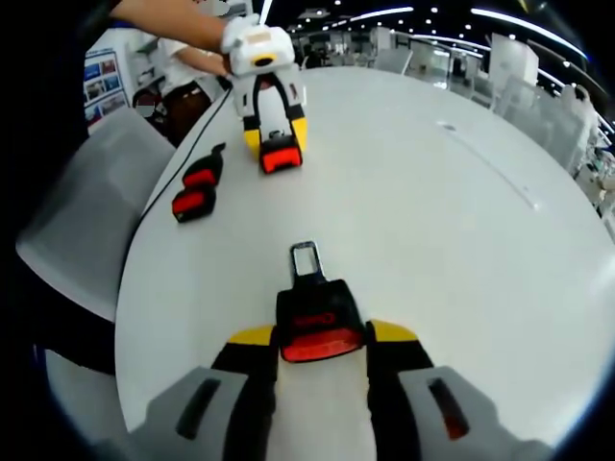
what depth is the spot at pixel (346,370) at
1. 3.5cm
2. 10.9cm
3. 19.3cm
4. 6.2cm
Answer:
2.
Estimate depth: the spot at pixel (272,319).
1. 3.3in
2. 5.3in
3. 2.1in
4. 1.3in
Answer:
2.
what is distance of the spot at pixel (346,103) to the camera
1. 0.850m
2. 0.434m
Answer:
2.
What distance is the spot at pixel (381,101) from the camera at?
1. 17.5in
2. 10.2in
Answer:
1.
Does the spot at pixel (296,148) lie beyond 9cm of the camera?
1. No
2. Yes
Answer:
2.
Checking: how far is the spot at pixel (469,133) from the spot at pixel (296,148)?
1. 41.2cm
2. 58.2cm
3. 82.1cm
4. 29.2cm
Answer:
1.
